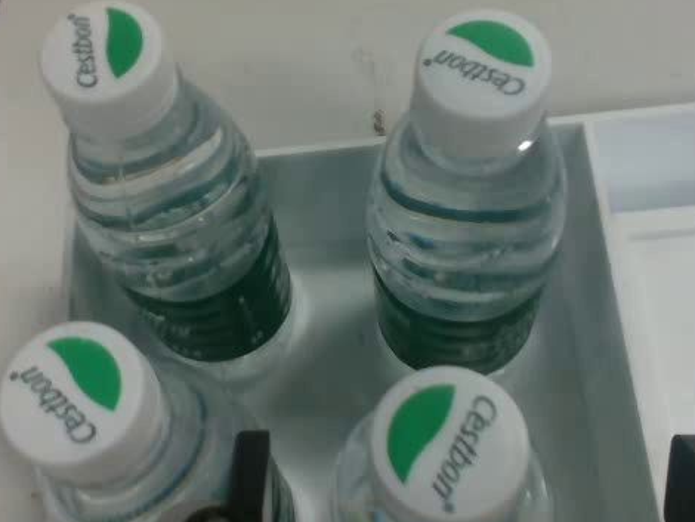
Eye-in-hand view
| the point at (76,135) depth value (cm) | 24 |
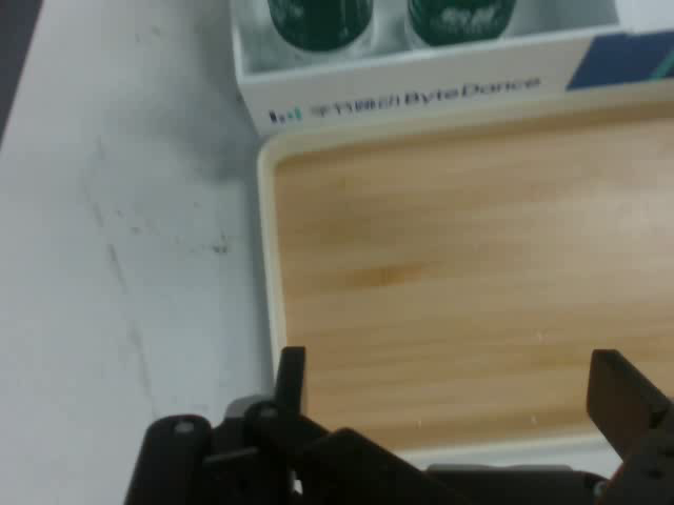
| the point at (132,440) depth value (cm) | 36 |
